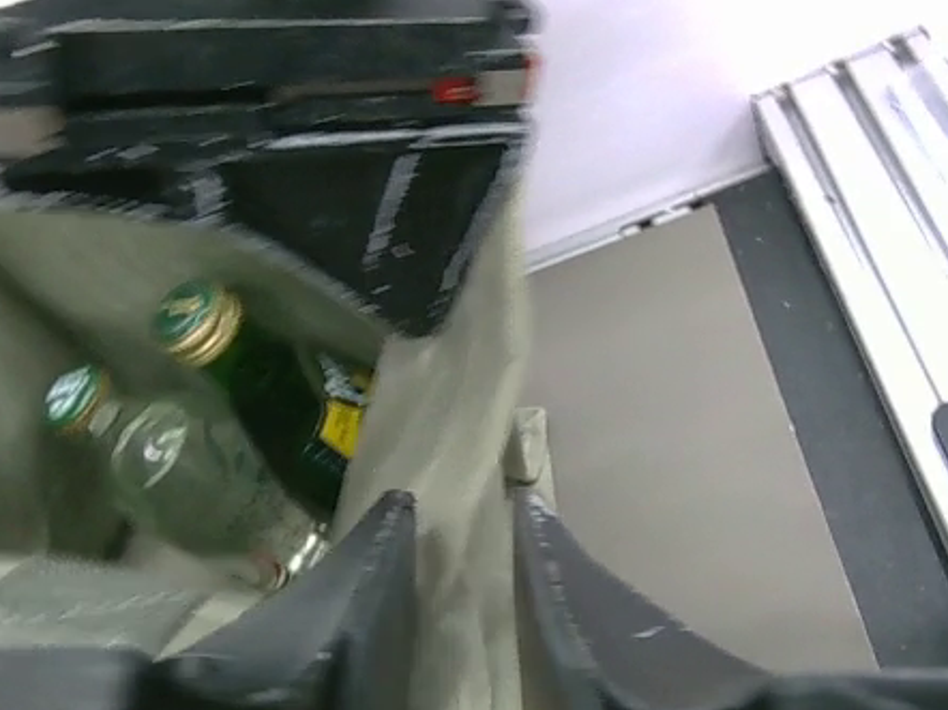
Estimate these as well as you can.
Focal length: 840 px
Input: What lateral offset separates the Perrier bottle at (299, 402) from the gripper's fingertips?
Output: The side offset from the fingertips to the Perrier bottle at (299, 402) works out to 61 mm to the left.
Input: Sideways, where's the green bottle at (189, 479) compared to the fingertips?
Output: Seen from the wrist camera, the green bottle at (189, 479) is offset from the fingertips by 113 mm to the left.
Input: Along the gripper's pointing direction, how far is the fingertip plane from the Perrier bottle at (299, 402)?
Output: Along the gripper's pointing direction, the Perrier bottle at (299, 402) lies ahead of the fingertips by 122 mm.
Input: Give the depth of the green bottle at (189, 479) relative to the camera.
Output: Looking through the camera, the green bottle at (189, 479) is about 350 mm away.
